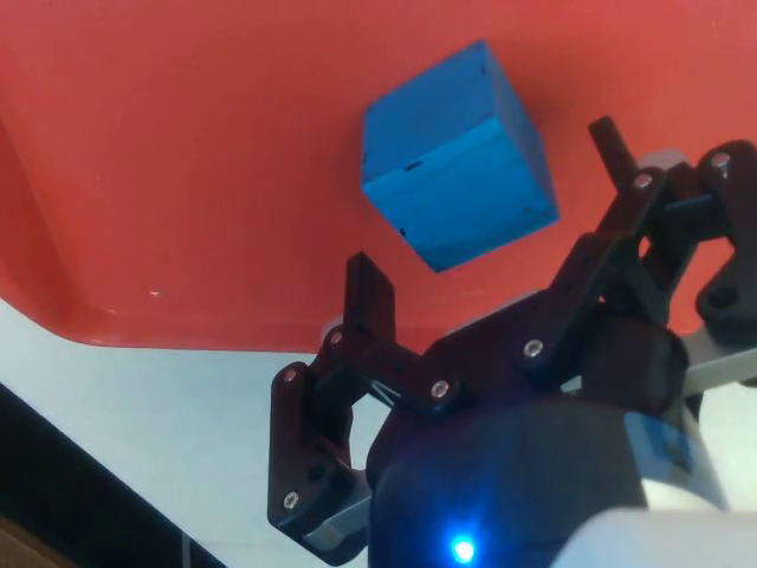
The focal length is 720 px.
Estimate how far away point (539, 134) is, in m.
0.279
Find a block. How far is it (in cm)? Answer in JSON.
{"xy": [455, 172], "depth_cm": 23.1}
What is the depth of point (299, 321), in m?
0.364
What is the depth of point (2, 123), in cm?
28.1
